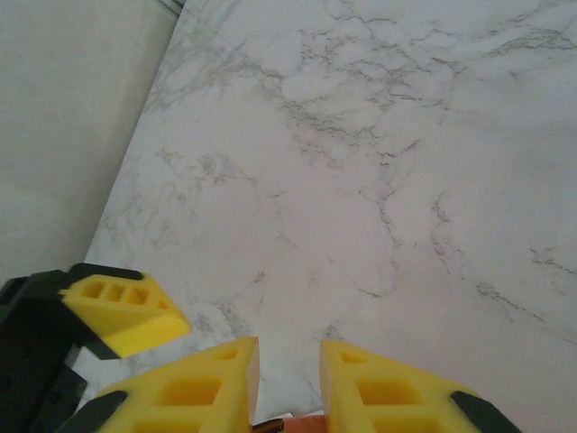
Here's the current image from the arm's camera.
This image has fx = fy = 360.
### Report the point-to-point distance between pixel x=45, y=203 and pixel x=45, y=323. Give it in m.
Best guess: 0.551 m.

### 0.4 m: is pixel x=118, y=67 farther than that from the camera? Reply YES or NO.
YES.

### Need depth of pixel x=45, y=323 from the camera. Give it in m.
About 0.187 m.

### Does pixel x=45, y=203 appear deeper in the image than pixel x=362, y=132? Reply YES or NO.
YES.

### i need the depth for pixel x=401, y=139
Give it in m.
0.236 m from the camera.

